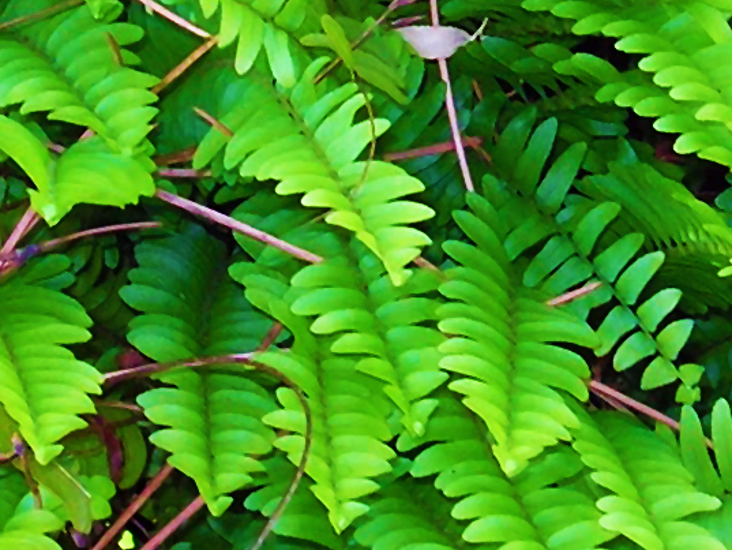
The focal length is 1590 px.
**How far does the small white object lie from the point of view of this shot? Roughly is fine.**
32 in

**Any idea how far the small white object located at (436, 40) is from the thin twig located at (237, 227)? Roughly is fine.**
6 in

